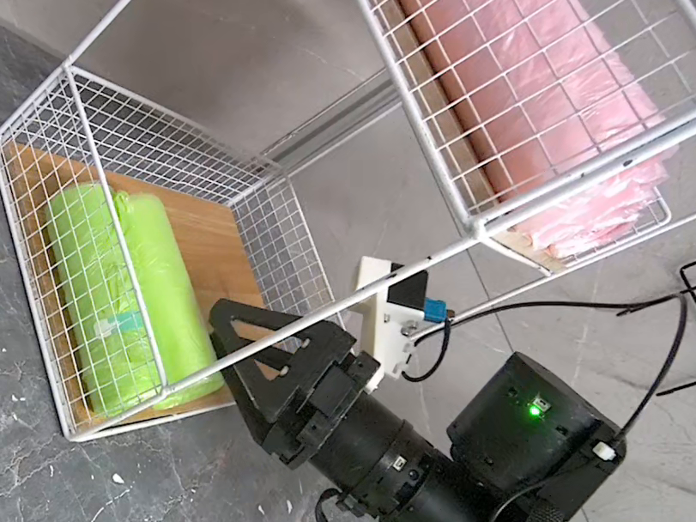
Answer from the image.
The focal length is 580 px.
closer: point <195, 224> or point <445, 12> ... point <445, 12>
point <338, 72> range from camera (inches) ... 29
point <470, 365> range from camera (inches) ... 29
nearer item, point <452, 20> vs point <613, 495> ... point <452, 20>
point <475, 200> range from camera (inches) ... 10
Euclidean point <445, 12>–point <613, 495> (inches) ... 21
